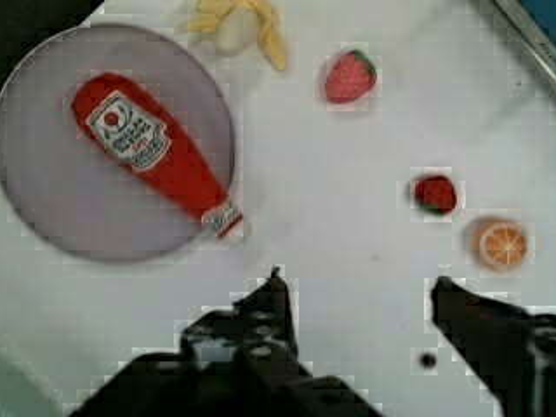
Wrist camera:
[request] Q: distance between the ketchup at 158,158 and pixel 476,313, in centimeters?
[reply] Close to 38.4 cm.
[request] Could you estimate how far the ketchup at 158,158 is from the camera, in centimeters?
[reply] Roughly 49.2 cm.
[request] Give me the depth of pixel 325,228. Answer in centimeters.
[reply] 55.6 cm from the camera.
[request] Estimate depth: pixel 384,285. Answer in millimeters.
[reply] 561 mm from the camera.
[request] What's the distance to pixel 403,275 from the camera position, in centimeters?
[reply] 56.3 cm or so.
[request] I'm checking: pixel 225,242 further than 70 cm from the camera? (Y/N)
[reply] N
